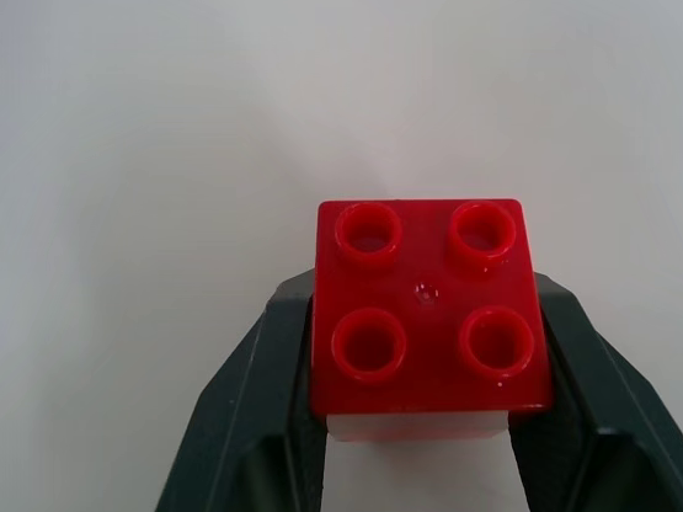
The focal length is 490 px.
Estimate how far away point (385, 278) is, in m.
0.070
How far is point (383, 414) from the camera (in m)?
0.063
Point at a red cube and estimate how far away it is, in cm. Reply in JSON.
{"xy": [431, 350], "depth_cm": 6.6}
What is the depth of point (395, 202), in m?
0.075
